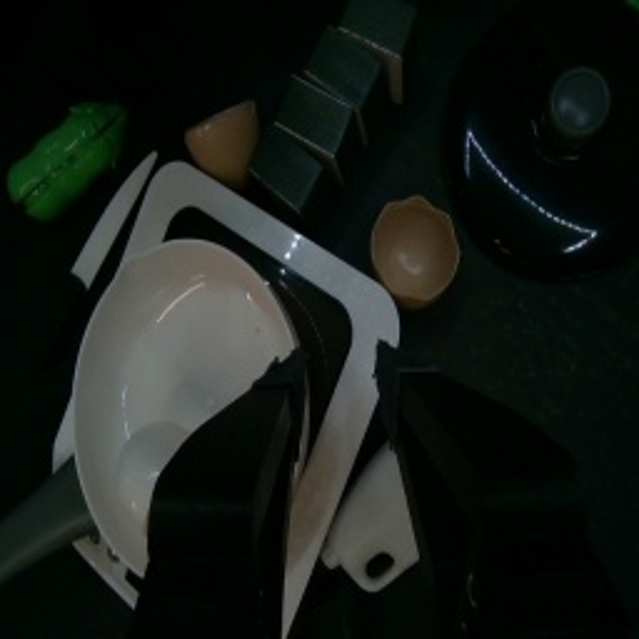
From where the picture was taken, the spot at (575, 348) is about 0.205 meters away.
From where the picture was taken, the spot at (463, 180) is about 0.221 meters away.
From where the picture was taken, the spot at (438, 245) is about 0.208 meters away.
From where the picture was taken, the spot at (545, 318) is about 0.210 meters away.
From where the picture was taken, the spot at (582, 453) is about 0.200 meters away.
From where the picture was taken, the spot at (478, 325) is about 0.217 meters away.
